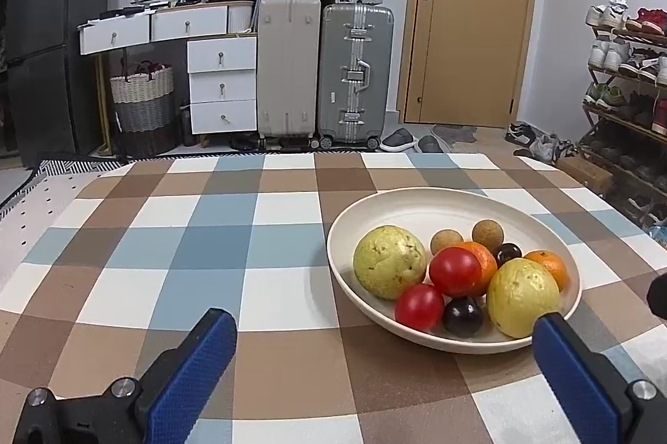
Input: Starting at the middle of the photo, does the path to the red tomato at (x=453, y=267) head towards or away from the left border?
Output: away from
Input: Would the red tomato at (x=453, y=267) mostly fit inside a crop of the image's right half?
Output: yes
